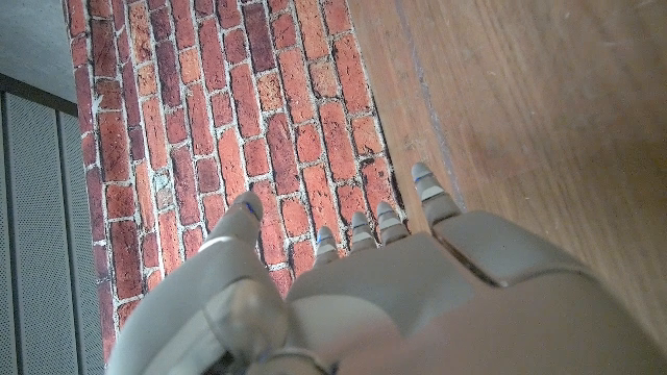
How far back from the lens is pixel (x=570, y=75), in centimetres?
10.8

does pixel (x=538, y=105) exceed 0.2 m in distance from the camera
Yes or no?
no

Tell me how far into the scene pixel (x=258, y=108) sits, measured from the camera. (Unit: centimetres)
58.7

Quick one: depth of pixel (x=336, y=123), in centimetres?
55.5

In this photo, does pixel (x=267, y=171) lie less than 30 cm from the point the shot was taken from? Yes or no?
no

